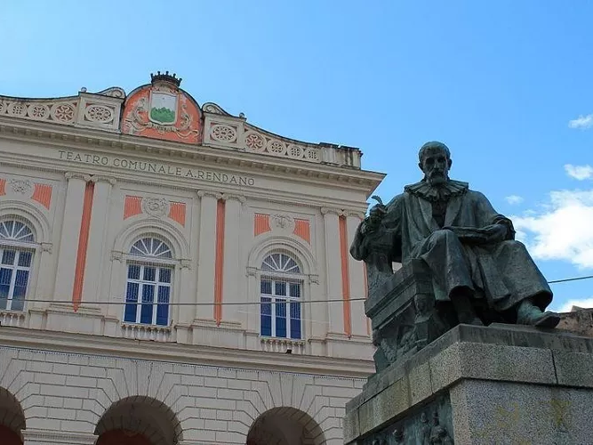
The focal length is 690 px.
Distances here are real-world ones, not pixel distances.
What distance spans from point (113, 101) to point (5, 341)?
7.59 m

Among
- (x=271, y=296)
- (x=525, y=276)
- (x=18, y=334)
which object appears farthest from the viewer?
(x=271, y=296)

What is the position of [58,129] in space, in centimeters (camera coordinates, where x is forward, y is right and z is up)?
(1837, -639, 249)

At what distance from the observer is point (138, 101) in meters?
20.0

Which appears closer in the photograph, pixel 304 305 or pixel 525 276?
pixel 525 276

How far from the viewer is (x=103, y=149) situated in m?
18.7

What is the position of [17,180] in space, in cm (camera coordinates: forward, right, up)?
(1784, -729, 110)

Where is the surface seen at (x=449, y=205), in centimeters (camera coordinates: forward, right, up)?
(478, 104, 12)

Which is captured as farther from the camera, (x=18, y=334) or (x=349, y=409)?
(x=18, y=334)

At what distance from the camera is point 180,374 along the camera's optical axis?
52.8 feet

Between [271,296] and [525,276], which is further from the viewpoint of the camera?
[271,296]

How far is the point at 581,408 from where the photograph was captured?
351 centimetres

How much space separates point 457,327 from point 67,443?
13166 millimetres

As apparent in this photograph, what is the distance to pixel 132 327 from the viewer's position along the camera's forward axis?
1652 cm

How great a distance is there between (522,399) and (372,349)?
14487mm

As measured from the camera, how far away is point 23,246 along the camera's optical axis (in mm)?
17082

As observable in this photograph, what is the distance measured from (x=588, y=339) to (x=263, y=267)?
49.3ft

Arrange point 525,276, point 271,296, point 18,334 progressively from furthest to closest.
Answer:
1. point 271,296
2. point 18,334
3. point 525,276

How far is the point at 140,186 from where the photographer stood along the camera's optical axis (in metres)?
18.6

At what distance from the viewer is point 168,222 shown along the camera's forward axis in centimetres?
1828

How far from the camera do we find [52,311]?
1602 centimetres

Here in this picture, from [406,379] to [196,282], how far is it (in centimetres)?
1401

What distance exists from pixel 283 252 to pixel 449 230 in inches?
583
